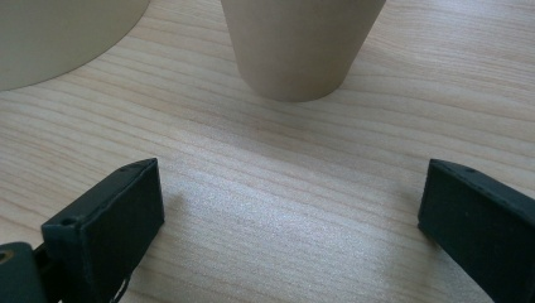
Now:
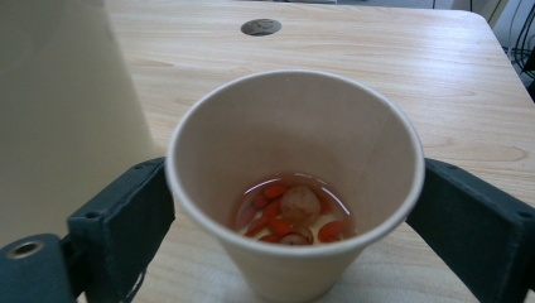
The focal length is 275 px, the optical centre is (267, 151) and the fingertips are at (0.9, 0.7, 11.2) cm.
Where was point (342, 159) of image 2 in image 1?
out of view
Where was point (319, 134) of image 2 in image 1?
out of view
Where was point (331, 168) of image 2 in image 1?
out of view
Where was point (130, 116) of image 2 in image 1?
out of view
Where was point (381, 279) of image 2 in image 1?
[386, 88]
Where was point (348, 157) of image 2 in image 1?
out of view
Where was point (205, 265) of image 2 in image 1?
[201, 67]
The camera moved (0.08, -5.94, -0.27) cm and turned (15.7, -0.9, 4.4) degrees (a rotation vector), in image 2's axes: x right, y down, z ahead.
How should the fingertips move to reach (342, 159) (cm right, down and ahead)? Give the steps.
Match in image 1: out of view, so can't triangulate
Depth ≈ 11.7 cm
Right of the camera = (x − centre x) × depth / focal length = (342 − 267) × 11.7 / 275 = 3.2 cm
Down from the camera = (y − centre y) × depth / focal length = (159 − 151) × 11.7 / 275 = 0.3 cm
Offset = (right, down, depth) − fingertips = (3.2, 0.3, 11.7) − (0.9, 0.7, 11.2) = (2.3, -0.4, 0.5) cm
Between the fingers? maybe
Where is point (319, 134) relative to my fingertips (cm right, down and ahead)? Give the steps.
Match in image 1: out of view, so can't triangulate
Depth ≈ 11.7 cm
Right of the camera = (x − centre x) × depth / focal length = (319 − 267) × 11.7 / 275 = 2.2 cm
Down from the camera = (y − centre y) × depth / focal length = (134 − 151) × 11.7 / 275 = -0.7 cm
Offset = (right, down, depth) − fingertips = (2.2, -0.7, 11.7) − (0.9, 0.7, 11.2) = (1.3, -1.4, 0.5) cm
Between the fingers? maybe
